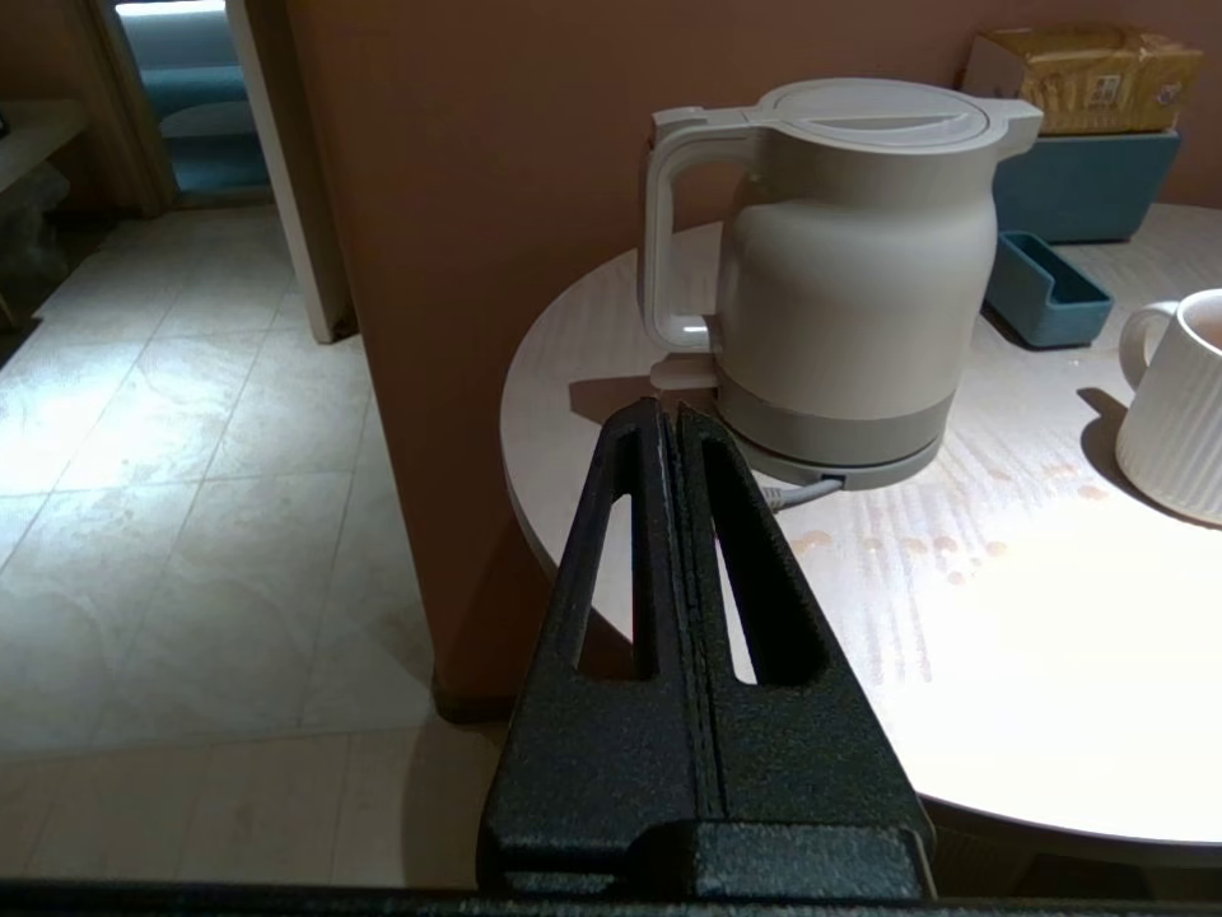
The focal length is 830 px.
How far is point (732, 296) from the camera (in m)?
0.44
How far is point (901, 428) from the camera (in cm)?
44.3
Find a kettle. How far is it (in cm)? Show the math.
Pixel: (858, 268)
Edges: (639, 258), (977, 312)
Apparent size = sqrt((977 - 639)^2 + (312 - 258)^2) = 342 px
Physical size: about 17.6 cm
Depth = focal length * physical size / apparent size = 830 * 17.6 / 342 = 42.7 cm
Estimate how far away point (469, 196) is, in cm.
72.6
